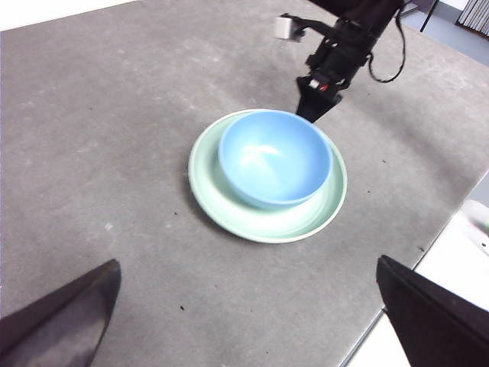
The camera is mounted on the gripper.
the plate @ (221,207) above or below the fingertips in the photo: above
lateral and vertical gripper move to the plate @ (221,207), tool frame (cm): left: 3.7 and down: 11.1
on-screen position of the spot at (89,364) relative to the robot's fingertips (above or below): below
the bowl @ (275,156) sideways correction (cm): right: 3.7
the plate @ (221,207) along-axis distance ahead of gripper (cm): 29.6
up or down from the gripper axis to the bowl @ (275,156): down
